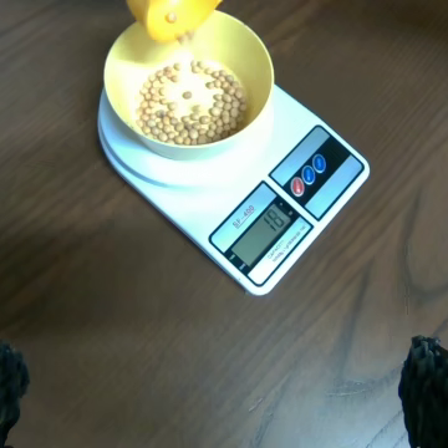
To be level with the display, the gripper must still advance 21 cm.
The approach depth from the fingertips to the bowl seen at 227,42 is about 27 cm.
Ignoring sideways offset, the scale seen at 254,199 is ahead of the fingertips along the gripper's axis by 23 cm.
For the fingers to point right at the bowl seen at 227,42, the wrist-cam view says move up.
